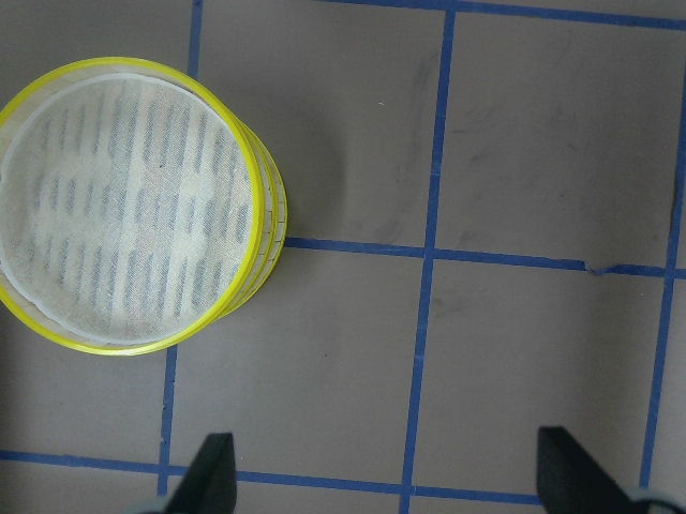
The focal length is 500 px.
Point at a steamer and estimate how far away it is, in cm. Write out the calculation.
Location: (130, 205)
Endpoints: (144, 60), (144, 353)
Apparent size = 353 - 60 = 293 px
Real size ≈ 21.4 cm
Depth = focal length · real size / apparent size = 500 · 21.4 / 293 = 36.5 cm
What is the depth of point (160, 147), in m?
0.390
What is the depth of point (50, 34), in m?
0.474
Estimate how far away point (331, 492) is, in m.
0.498
